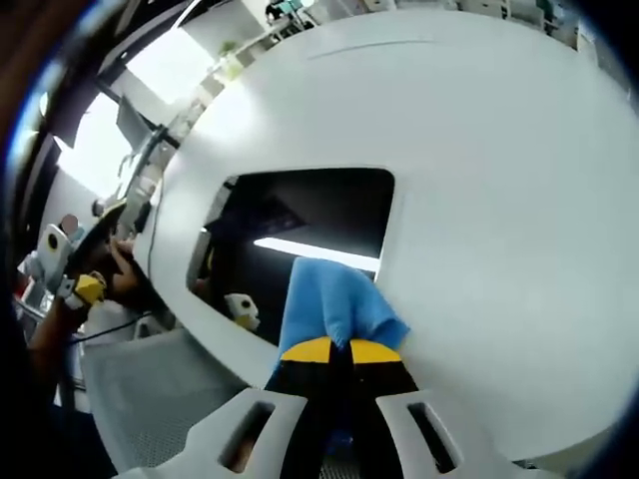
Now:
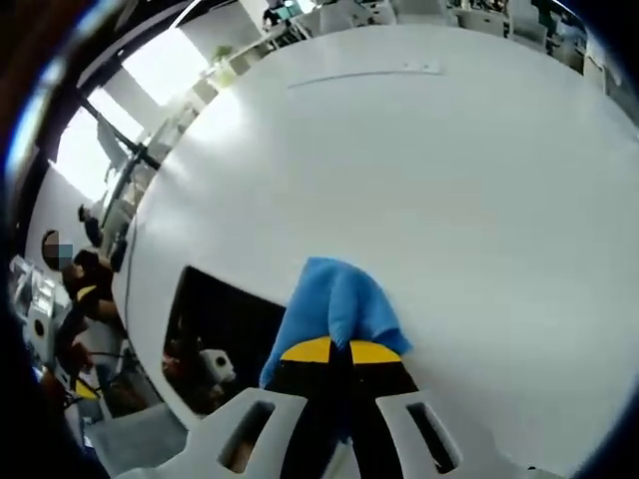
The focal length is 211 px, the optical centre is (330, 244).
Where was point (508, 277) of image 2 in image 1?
[493, 139]
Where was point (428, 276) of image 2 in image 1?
[432, 137]
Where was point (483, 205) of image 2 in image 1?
[465, 104]
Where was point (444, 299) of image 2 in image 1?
[447, 148]
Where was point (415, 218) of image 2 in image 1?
[417, 111]
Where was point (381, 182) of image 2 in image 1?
[390, 97]
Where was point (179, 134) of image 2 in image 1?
[188, 127]
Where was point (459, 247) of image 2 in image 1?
[451, 123]
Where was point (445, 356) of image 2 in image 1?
[460, 183]
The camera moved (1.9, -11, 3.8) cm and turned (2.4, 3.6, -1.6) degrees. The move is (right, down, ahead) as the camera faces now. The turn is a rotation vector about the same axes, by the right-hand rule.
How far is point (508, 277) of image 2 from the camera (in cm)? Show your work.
Match in image 1: (493, 139)
Lens distortion: too large to triangulate
Estimated depth ≈ 10.8 cm
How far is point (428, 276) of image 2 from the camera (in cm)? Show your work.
Match in image 1: (432, 137)
Lens distortion: too large to triangulate
Estimated depth ≈ 13.0 cm
